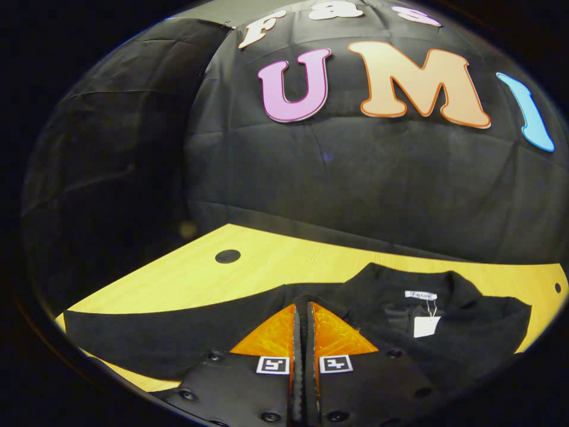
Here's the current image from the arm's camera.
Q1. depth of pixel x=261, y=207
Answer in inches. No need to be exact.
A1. 26 inches

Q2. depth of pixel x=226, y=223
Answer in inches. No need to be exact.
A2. 30 inches

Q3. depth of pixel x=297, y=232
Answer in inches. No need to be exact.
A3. 24 inches

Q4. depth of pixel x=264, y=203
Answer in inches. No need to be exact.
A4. 25 inches

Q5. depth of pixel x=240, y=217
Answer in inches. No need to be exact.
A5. 28 inches

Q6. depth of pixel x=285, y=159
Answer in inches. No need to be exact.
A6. 22 inches

